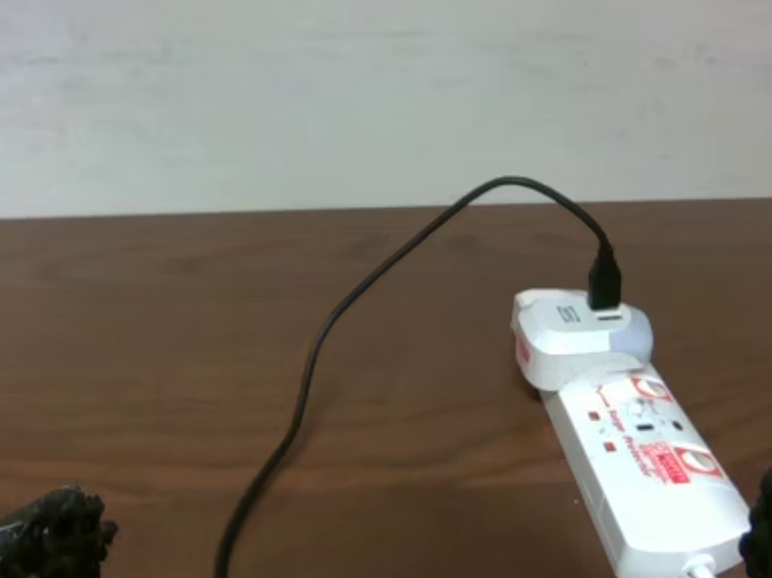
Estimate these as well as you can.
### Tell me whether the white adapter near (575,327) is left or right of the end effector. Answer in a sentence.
For the white adapter near (575,327), it's right.

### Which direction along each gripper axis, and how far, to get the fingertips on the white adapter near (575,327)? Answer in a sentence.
The gripper should go 86 mm to the right, 82 mm down and 235 mm forward.

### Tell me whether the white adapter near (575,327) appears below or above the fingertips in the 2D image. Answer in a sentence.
The white adapter near (575,327) appears above the fingertips in the 2D image.

